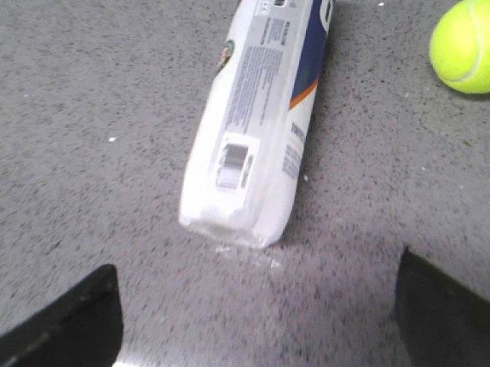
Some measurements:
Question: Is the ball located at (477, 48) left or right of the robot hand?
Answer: Right

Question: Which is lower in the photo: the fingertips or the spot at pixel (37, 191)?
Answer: The fingertips

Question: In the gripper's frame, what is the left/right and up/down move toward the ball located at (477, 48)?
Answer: 5.7 inches to the right, then 2.0 inches up

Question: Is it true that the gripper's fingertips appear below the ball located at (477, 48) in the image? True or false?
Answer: True

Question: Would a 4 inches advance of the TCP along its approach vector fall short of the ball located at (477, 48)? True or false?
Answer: True

